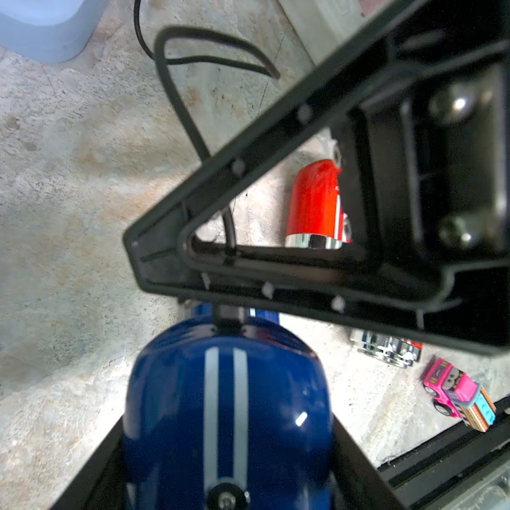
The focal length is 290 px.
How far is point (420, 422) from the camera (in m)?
0.254
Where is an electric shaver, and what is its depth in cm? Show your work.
Position in the image: (223, 396)
Edge pixels: (124, 412), (331, 412)
Size in pixels = 331 − 124 = 207 px
Real size ≈ 5.1 cm
Depth = focal length × real size / size in pixels = 290 × 5.1 / 207 = 7.1 cm
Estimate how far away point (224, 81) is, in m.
0.197
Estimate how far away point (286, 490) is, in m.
0.066
